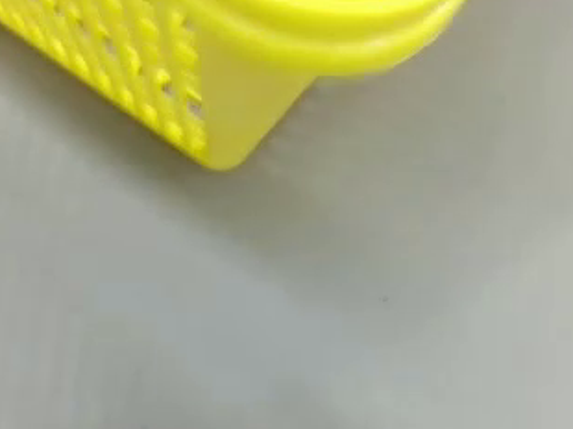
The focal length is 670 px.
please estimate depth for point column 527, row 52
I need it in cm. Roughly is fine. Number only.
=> 33
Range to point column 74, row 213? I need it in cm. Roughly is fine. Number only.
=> 27
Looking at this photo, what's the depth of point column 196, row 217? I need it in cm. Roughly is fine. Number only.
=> 28
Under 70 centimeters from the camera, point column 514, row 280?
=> yes
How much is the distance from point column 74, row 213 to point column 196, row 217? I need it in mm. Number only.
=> 52
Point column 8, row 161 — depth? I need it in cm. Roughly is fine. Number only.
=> 27
